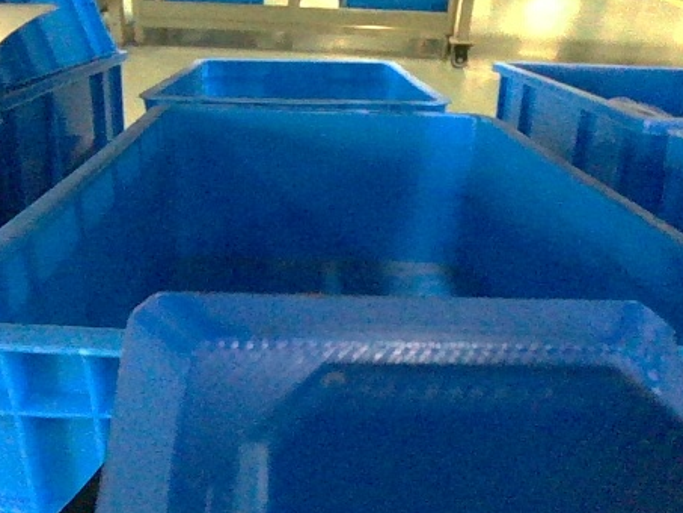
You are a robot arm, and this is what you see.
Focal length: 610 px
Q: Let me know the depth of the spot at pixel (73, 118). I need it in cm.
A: around 75.2 centimetres
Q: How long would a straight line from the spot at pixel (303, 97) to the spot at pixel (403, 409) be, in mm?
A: around 948 millimetres
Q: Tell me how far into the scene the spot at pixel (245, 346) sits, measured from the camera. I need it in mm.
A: around 88 millimetres
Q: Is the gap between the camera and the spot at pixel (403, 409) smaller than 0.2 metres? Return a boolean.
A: true
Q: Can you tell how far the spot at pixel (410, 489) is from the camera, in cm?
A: around 6.8 centimetres
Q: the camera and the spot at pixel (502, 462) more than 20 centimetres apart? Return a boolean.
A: false
